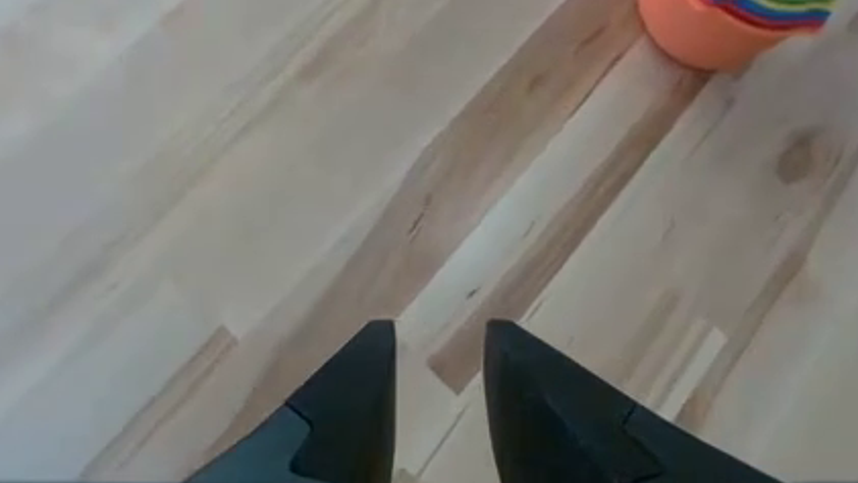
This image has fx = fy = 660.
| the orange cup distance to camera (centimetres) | 32.7 |
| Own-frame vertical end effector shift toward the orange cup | up |
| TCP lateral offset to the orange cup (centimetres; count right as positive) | +14.5 |
